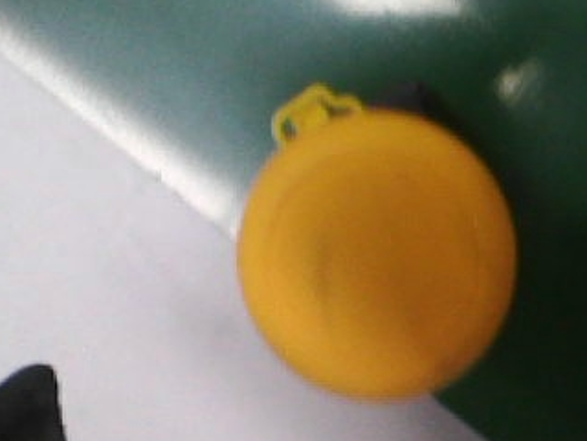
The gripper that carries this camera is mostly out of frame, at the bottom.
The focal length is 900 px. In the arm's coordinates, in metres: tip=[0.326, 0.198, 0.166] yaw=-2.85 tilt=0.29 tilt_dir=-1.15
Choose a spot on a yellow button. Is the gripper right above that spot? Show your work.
Yellow button: at (375, 236)
Going straight down, the gripper lands at: (379, 425)
Offset right in the picture ≈ 0.000 m
Offset up in the picture ≈ 0.025 m
Picture right, in the arm's axes = (cos(yaw), sin(yaw)) = (cos(-2.85), sin(-2.85)) = (-0.958, -0.287)
Picture up, in the arm's axes = (-sin(yaw), cos(yaw)) = (0.287, -0.958)
Move = offset right * picture right + offset up * picture up = 0.000 * (-0.958, -0.287) + 0.025 * (0.287, -0.958) = (0.007, -0.024) m
New position = tip + move = (0.326, 0.198) + (0.007, -0.024) = (0.333, 0.174) m
Length of the move = sqrt(0.007^2 + (-0.024)^2) = 0.025 m
Lined up (within 0.02 m)? 0.025 >= 0.02, so no
